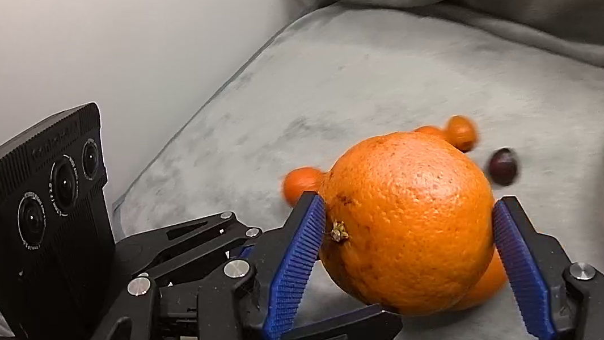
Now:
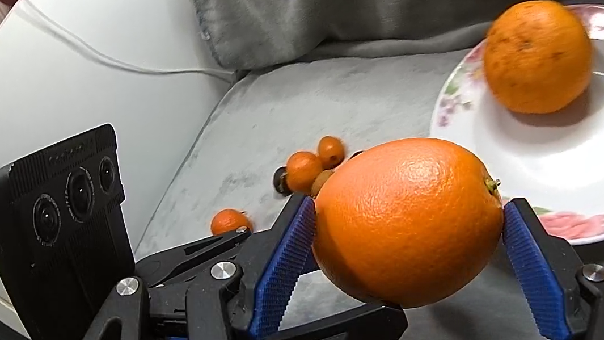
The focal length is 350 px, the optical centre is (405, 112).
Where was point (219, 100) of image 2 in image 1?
[289, 22]
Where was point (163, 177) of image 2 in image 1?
[201, 92]
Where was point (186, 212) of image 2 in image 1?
[228, 144]
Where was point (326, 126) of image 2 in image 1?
[449, 100]
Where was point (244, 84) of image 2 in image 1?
[326, 14]
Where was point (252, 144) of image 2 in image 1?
[336, 89]
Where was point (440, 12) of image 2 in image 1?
out of view
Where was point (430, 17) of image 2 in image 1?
[591, 26]
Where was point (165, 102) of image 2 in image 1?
[227, 8]
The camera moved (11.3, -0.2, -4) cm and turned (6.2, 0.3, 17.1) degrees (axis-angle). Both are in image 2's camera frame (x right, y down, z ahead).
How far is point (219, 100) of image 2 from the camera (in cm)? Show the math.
Match in image 1: (289, 22)
Lens distortion: too large to triangulate
Depth ~ 53.0 cm
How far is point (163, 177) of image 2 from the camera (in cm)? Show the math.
Match in image 1: (201, 92)
Lens distortion: too large to triangulate
Depth ~ 44.3 cm
